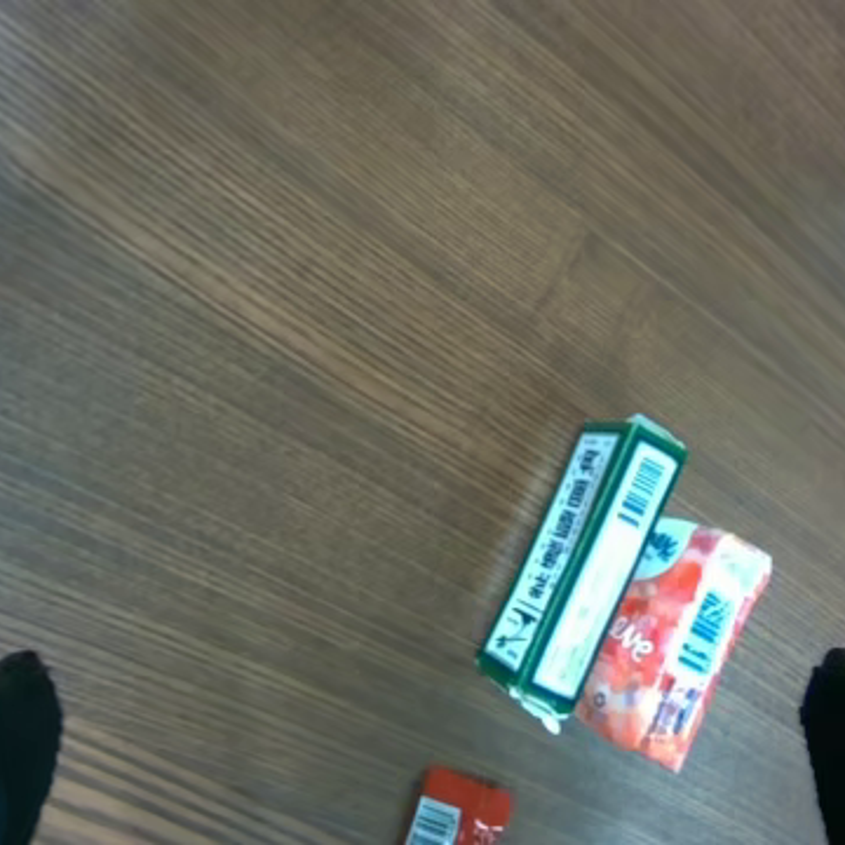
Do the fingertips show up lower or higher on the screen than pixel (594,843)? higher
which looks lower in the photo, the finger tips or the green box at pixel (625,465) the finger tips
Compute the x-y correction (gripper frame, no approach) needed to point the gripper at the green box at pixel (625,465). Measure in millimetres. 61 millimeters right, then 47 millimeters down
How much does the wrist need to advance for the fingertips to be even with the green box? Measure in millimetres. 143 millimeters
